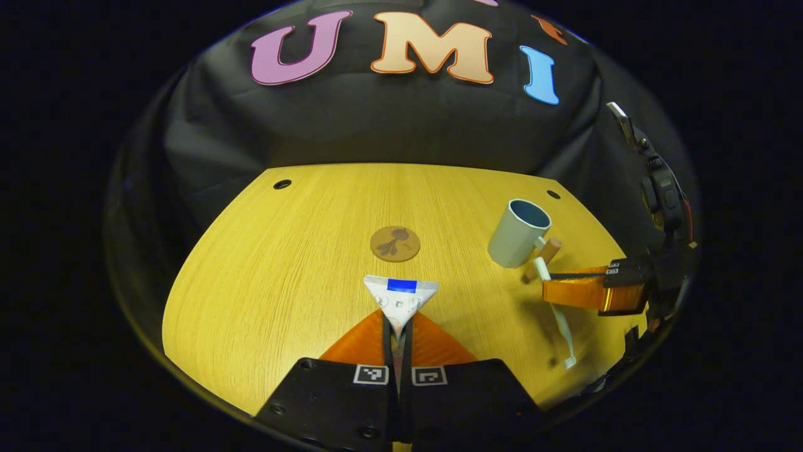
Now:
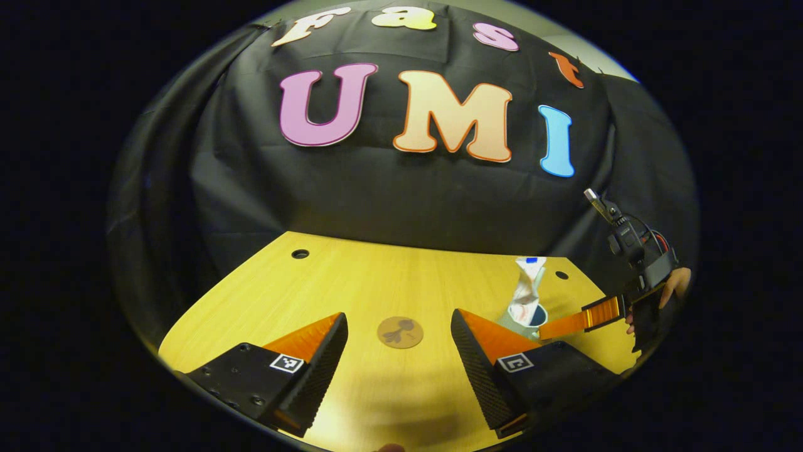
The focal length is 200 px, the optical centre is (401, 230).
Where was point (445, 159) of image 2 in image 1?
[425, 78]
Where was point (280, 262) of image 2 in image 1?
[262, 197]
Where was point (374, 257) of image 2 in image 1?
[359, 178]
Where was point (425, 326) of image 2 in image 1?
[420, 234]
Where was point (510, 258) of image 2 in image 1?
[499, 173]
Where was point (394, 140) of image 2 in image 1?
[371, 65]
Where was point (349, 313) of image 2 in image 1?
[339, 229]
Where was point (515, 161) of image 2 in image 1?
[498, 84]
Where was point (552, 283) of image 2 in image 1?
[544, 200]
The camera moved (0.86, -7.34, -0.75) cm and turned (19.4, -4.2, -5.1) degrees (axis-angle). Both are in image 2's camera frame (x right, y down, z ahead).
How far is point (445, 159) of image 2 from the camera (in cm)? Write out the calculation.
Match in image 1: (425, 78)
Lens distortion: too large to triangulate
Depth ≈ 50.9 cm
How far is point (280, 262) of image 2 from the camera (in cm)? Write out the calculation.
Match in image 1: (262, 197)
Lens distortion: too large to triangulate
Depth ≈ 48.1 cm
